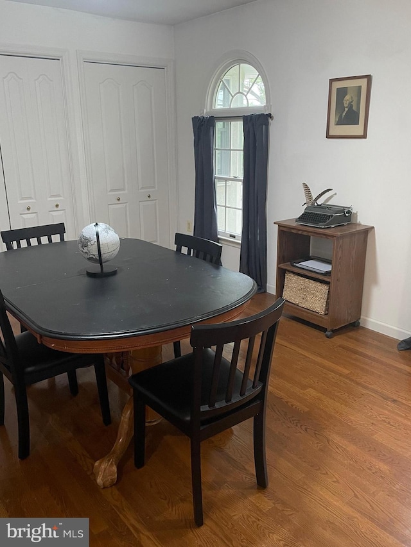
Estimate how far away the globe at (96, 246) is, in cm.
239.5
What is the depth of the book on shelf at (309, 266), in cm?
359.2
